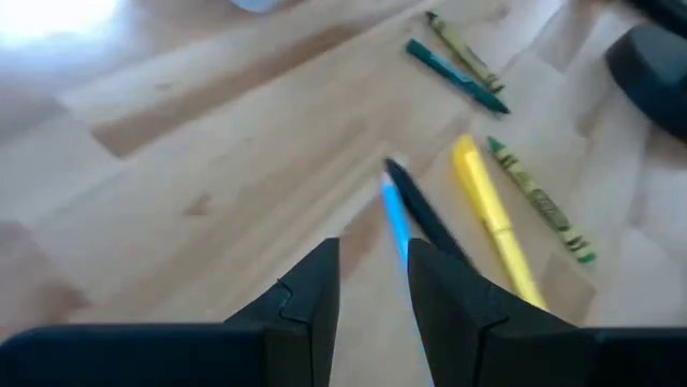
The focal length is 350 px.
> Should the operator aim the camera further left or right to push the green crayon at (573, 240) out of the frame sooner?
Left
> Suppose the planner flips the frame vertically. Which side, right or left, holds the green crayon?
Right
